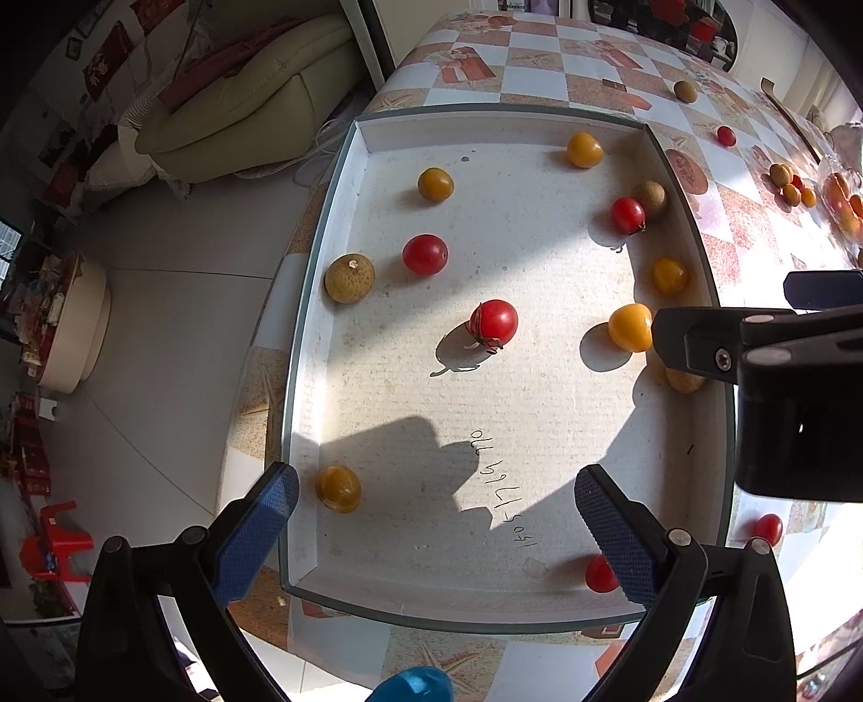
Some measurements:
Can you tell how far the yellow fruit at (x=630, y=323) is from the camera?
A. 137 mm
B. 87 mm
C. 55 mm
A. 137 mm

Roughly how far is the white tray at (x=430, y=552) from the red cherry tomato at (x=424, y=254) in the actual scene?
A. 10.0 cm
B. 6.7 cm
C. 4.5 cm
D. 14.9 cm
D. 14.9 cm

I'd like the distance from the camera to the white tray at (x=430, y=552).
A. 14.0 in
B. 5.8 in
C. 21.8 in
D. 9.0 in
B. 5.8 in

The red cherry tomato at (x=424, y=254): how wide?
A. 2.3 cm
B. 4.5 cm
A. 2.3 cm

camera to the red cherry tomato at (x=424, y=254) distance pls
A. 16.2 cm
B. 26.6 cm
A. 16.2 cm

